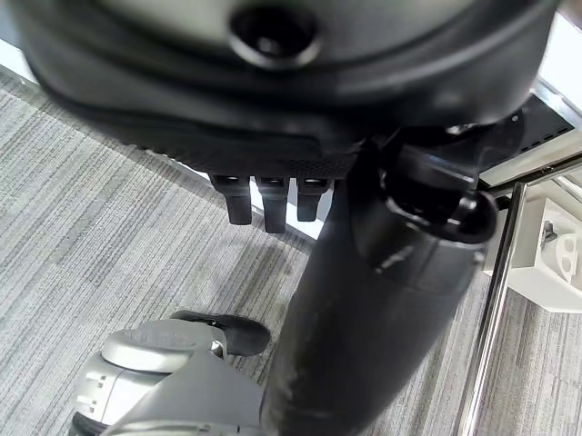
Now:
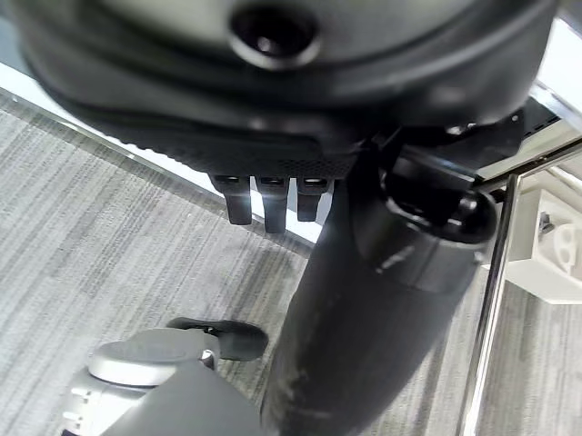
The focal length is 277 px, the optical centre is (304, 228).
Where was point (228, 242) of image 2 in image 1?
[234, 238]
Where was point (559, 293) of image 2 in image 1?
[559, 302]
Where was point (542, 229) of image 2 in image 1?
[545, 237]
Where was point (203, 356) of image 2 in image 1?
[212, 347]
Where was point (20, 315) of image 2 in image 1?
[24, 302]
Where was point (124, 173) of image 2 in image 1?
[132, 163]
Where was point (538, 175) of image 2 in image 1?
[544, 184]
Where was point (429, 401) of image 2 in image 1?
[426, 402]
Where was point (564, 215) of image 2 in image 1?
[567, 225]
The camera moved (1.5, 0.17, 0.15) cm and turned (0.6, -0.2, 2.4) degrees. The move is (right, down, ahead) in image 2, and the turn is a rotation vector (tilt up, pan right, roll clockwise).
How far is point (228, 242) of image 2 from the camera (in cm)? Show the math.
Match in image 1: (234, 238)
Lens distortion: small
With the camera's turn undone = (234, 238) rotated by (-0.6, 0.2, -2.4) degrees = (236, 244)
Disparity in x = 236 - 228 = 8 px, too small to triangulate
Depth by eye ≈ 60.3 cm
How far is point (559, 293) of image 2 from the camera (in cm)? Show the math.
Match in image 1: (559, 302)
Lens distortion: small
With the camera's turn undone = (559, 302) rotated by (-0.6, 0.2, -2.4) degrees = (564, 295)
Disparity in x = 564 - 559 = 5 px, too small to triangulate
Depth by eye ≈ 74.7 cm
